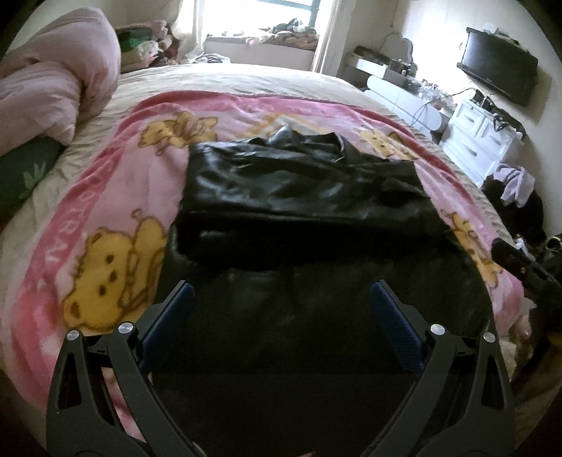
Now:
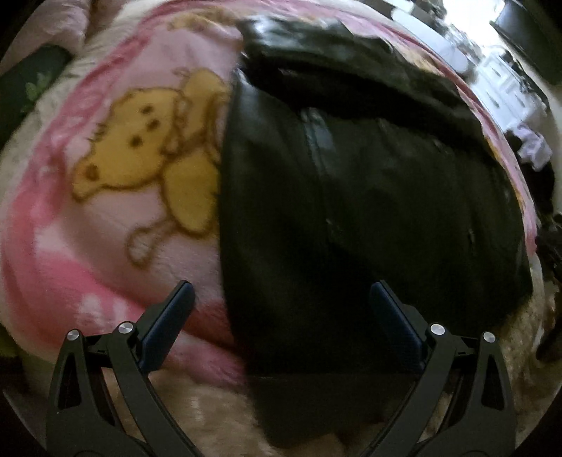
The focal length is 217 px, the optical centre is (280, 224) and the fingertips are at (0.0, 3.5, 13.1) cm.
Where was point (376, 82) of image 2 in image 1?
[296, 221]
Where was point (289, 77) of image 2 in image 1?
[209, 239]
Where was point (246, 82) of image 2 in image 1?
[176, 245]
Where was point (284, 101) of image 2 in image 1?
[204, 264]
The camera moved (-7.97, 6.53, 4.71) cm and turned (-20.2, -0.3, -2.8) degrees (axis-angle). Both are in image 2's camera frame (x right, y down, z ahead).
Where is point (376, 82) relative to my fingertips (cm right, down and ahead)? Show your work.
Match in image 1: (296, 221)
Lens distortion: too large to triangulate
Estimated depth ≈ 17.8 cm
Right of the camera ≈ 10.1 cm
Down from the camera ≈ -15.0 cm
Offset = (right, down, depth) - fingertips = (10.1, -15.0, 17.8) - (0.0, 3.5, 13.1) = (10.1, -18.5, 4.7) cm
Between the fingers? no
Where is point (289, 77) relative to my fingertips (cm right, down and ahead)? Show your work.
Match in image 1: (209, 239)
Lens distortion: too large to triangulate
Estimated depth ≈ 16.1 cm
Right of the camera ≈ 0.8 cm
Down from the camera ≈ -12.9 cm
Offset = (right, down, depth) - fingertips = (0.8, -12.9, 16.1) - (0.0, 3.5, 13.1) = (0.8, -16.4, 3.0) cm
Between the fingers? no
